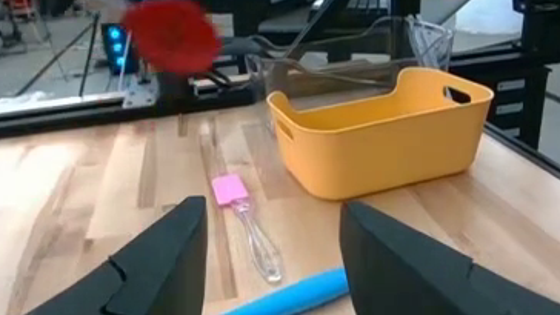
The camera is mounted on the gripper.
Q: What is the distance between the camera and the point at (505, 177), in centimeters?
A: The camera is 52.0 cm from the point at (505, 177).
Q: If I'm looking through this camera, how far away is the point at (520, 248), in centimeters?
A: About 42.2 cm.
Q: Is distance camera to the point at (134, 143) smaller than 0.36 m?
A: No
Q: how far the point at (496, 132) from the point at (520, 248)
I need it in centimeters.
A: ~22.8 cm
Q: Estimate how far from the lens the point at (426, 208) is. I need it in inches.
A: Around 18.9 in.
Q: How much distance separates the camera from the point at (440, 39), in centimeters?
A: 69.9 cm.
